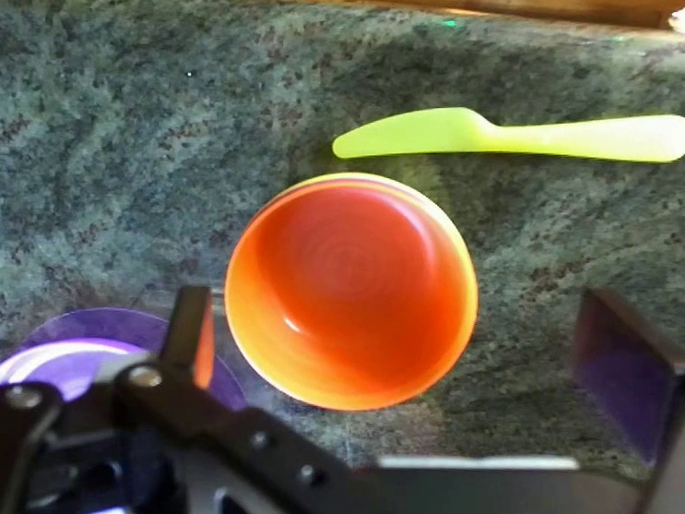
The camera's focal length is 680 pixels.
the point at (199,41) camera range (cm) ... 34
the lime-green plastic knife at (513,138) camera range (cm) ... 35
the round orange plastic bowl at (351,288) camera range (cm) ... 38
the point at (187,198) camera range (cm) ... 38
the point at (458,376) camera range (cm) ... 41
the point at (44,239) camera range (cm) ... 39
